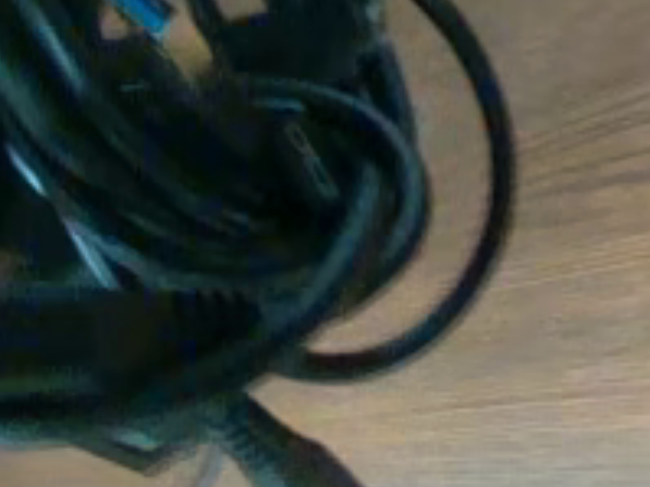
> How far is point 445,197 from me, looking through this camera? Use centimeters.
44.0 cm.
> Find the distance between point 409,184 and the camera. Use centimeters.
17.9 cm.
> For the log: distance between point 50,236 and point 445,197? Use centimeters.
27.1 cm.
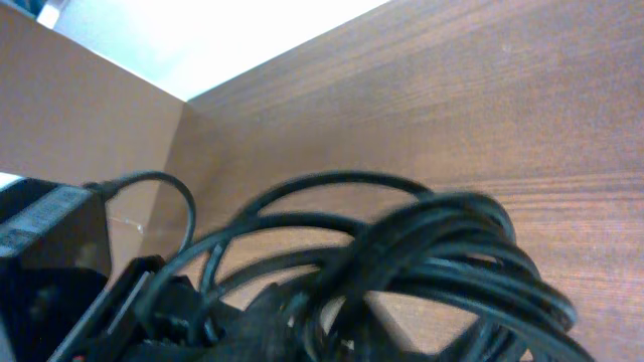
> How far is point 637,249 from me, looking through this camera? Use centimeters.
28.8 cm.
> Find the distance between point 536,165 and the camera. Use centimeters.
36.0 cm.
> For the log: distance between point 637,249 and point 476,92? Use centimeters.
24.3 cm.
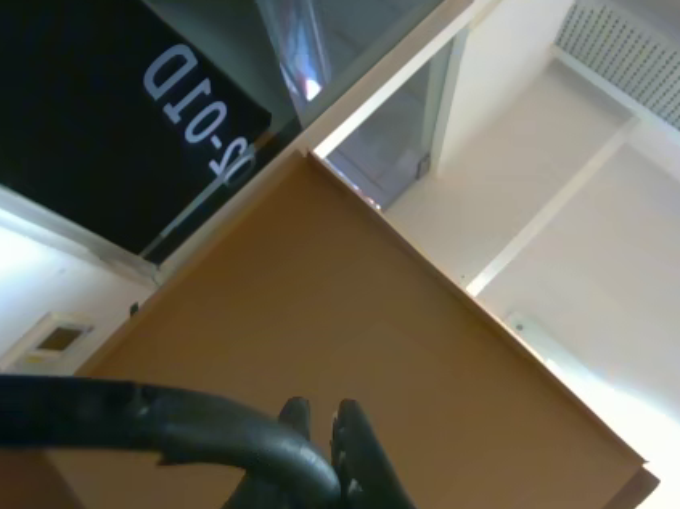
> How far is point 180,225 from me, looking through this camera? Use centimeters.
103.8 cm.
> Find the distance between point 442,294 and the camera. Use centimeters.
96.4 cm.
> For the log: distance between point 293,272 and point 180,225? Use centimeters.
24.4 cm.
